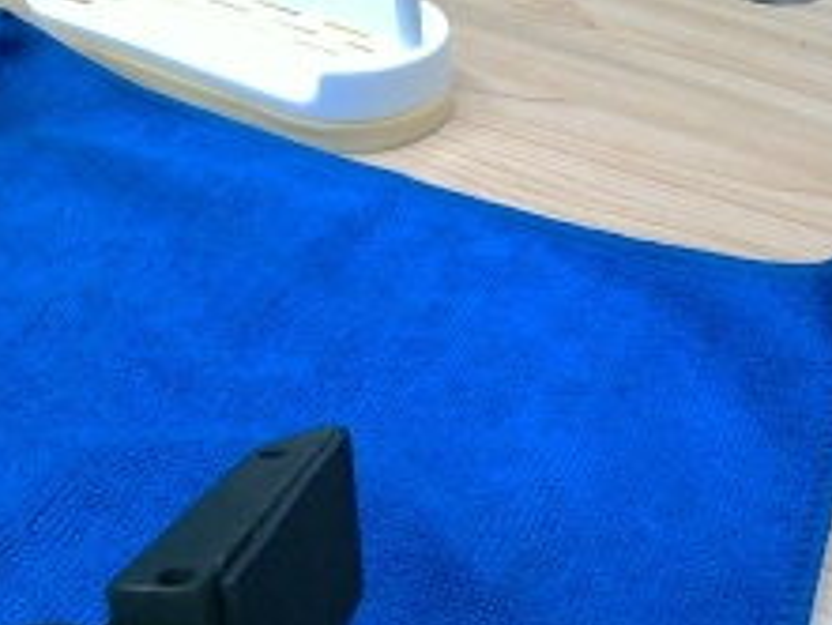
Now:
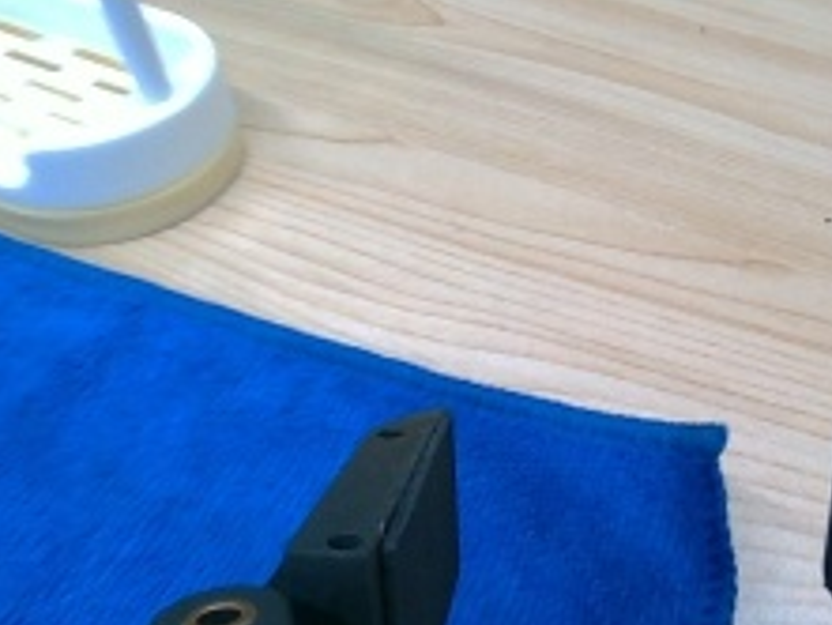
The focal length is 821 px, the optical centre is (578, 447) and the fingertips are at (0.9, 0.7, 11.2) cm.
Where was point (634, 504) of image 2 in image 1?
[785, 318]
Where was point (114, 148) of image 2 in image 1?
[384, 75]
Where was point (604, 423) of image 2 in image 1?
[760, 268]
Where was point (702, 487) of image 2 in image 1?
out of view
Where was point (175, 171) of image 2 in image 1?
[416, 102]
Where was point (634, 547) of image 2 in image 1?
[787, 344]
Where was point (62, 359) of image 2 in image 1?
[342, 217]
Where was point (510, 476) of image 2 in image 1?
[686, 307]
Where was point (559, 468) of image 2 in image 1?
[726, 298]
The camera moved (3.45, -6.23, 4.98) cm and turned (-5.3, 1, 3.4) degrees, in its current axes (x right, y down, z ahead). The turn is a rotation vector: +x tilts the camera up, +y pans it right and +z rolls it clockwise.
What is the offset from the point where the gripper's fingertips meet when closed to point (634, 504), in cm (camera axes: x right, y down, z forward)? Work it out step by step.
In image 1: (785, 318)
Lens distortion: small
With the camera's turn undone = (785, 318) rotated by (5.3, -1, -3.4) degrees = (763, 228)
Parallax in y = 228 - 504 = -276 px
Pixels from centre = 228 - 447 = -219 px
Depth = (focal length * move down - pixels from centre * move ahead) / parallax = (821 * (-6.23) - (-219) * 4.98) / (-276) = (-5114.83 - (-1090.62)) / (-276) = -4024.21 / (-276) = 14.6 cm
Right of the camera = (x - centre x) * depth / focal length = (634 - 578) * 14.6 / 821 = 1.0 cm
Down from the camera = (y - centre y) * depth / focal length = (504 - 447) * 14.6 / 821 = 1.0 cm
Offset = (right, down, depth) - fingertips = (1.0, 1.0, 14.6) - (0.9, 0.7, 11.2) = (0.1, 0.3, 3.4) cm
Would the fingertips close on that exact spot? no
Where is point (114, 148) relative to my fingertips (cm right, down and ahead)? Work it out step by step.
In image 1: (384, 75)
Lens distortion: small
With the camera's turn undone = (384, 75) rotated by (5.3, -1, -3.4) degrees = (334, -9)
Parallax in x = 334 - 114 = 220 px
Pixels from centre = 334 - 578 = -244 px
Depth = (focal length * move right - pixels from centre * move ahead) / parallax = (821 * 3.45 - (-244) * 4.98) / 220 = (2832.45 - (-1215.12)) / 220 = 4047.57 / 220 = 18.4 cm
Right of the camera = (x - centre x) * depth / focal length = (114 - 578) * 18.4 / 821 = -10.4 cm
Down from the camera = (y - centre y) * depth / focal length = (148 - 447) * 18.4 / 821 = -6.7 cm
Offset = (right, down, depth) - fingertips = (-10.4, -6.7, 18.4) - (0.9, 0.7, 11.2) = (-11.3, -7.4, 7.2) cm
Would the fingertips close on that exact spot? no
